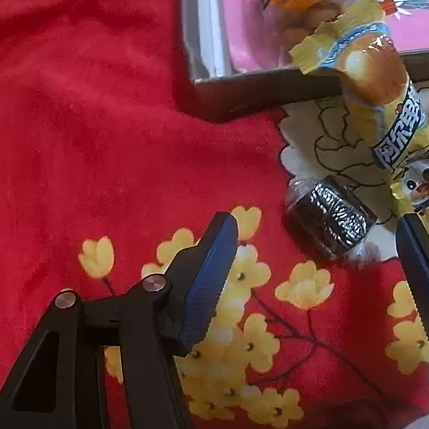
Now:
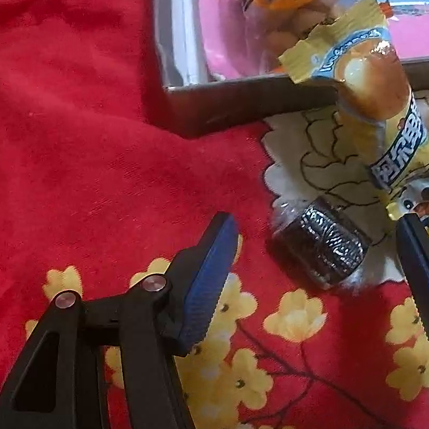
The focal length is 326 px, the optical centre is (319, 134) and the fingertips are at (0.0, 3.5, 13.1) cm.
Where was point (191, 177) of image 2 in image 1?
[216, 157]
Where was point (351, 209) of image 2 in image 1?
[360, 189]
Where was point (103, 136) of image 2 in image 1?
[136, 124]
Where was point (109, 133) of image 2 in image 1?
[141, 122]
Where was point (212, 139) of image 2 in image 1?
[235, 125]
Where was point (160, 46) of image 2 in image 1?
[188, 44]
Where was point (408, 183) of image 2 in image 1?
[409, 164]
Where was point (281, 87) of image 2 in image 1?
[296, 78]
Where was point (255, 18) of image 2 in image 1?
[272, 16]
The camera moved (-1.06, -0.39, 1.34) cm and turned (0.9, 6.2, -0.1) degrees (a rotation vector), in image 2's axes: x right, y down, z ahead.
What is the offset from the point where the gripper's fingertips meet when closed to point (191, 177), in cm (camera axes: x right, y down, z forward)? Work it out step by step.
In image 1: (216, 157)
Lens distortion: too large to triangulate
Estimated depth ≈ 11.8 cm
Right of the camera ≈ -4.9 cm
Down from the camera ≈ 1.6 cm
From the fingertips = (right, down, depth) - fingertips = (-4.9, 1.6, 11.8) - (0.0, 3.5, 13.1) = (-4.9, -1.9, -1.3) cm
Would closing now pinch that exact spot? no
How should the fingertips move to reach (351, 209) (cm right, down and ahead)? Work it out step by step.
In image 1: (360, 189)
Lens distortion: small
Without the rotation = (360, 189) rotated by (-0.9, -6.2, 0.1) degrees = (324, 194)
Shift in x = 324 - 351 = -27 px
Pixels from centre = 324 - 319 = 5 px
Depth = (focal length * move right - pixels from centre * move ahead) / shift = (326 * (-1.06) - 5 * 1.34) / (-27) = (-345.56 - 6.7) / (-27) = -352.26 / (-27) = 13.0 cm
Right of the camera = (x - centre x) * depth / focal length = (351 - 319) * 13.0 / 326 = 1.3 cm
Down from the camera = (y - centre y) * depth / focal length = (209 - 134) * 13.0 / 326 = 3.0 cm
From the fingertips = (right, down, depth) - fingertips = (1.3, 3.0, 13.0) - (0.0, 3.5, 13.1) = (1.3, -0.5, -0.1) cm
Would closing now pinch that exact spot? yes
